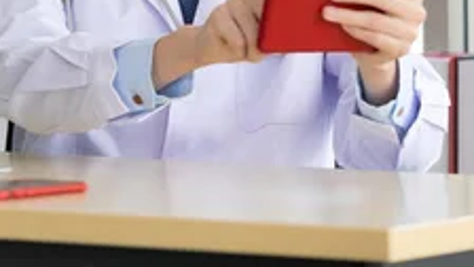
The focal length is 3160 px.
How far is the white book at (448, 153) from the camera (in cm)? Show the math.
Endpoints: (441, 54), (442, 172)
Real size ≈ 19.1 cm
Apparent size = √((442 - 441)² + (172 - 54)²) = 118 px
Distance = focal length × real size / apparent size = 3160 × 19.1 / 118 = 511.5 cm
